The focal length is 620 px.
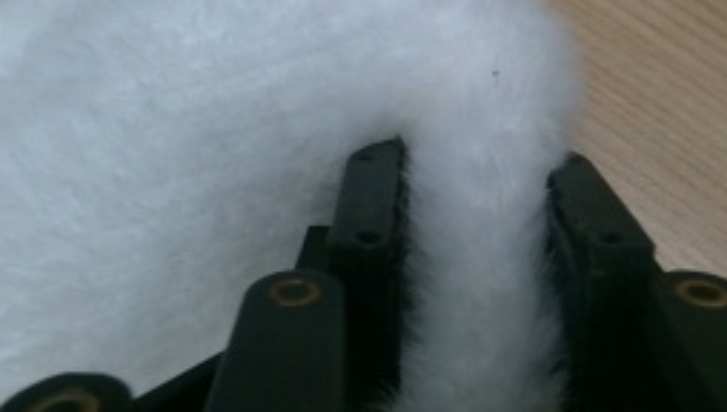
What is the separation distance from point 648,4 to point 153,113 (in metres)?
0.093

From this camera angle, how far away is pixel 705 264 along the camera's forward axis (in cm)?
10.7

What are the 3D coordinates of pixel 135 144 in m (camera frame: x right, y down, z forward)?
(-0.036, -0.010, 0.101)

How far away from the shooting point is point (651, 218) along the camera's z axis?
109mm

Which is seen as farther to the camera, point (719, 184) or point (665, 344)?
point (719, 184)

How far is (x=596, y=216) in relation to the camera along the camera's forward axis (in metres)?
0.079

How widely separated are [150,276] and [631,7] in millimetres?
99

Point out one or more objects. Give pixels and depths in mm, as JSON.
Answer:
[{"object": "white hat", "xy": [161, 141], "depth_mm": 101}]

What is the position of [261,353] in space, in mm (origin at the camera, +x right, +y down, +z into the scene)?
(-10, 14, 63)

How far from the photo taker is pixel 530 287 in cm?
8.7

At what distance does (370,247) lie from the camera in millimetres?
76

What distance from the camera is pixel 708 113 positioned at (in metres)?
0.110

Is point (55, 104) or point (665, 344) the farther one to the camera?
point (55, 104)

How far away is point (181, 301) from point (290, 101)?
3.5cm

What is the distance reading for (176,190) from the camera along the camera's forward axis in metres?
0.100

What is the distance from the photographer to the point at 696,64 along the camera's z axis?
0.111m

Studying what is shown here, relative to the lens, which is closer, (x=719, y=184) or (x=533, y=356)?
(x=533, y=356)
